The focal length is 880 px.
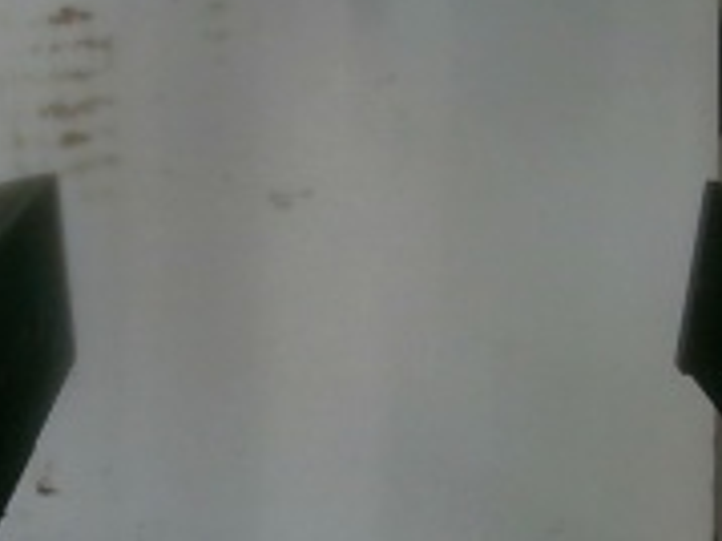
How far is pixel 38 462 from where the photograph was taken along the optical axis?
33.4cm

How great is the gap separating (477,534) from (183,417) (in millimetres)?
122

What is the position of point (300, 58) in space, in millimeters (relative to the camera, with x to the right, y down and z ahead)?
(-23, -78, 316)

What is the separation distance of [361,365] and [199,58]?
0.425 ft

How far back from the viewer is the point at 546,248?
0.334 meters

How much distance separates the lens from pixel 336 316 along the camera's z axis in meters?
0.332

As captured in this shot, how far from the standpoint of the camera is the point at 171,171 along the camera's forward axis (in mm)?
320

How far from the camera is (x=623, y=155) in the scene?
33.0 centimetres

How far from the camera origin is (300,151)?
12.66 inches

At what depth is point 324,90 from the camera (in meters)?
0.319

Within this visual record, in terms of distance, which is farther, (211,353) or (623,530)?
(623,530)

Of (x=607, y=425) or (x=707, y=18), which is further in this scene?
(x=607, y=425)

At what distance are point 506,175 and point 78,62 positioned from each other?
0.536ft

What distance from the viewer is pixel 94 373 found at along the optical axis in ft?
1.083

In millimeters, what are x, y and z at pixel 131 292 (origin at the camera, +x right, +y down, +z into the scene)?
(-87, 8, 326)

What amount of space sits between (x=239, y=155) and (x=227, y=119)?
0.046 ft

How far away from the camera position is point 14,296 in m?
0.085

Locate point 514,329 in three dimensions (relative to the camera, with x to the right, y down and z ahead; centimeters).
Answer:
(5.7, 2.1, 33.8)

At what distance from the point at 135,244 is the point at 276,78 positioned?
3.19 inches

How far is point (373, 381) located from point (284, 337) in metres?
0.038

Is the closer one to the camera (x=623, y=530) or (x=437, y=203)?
(x=437, y=203)
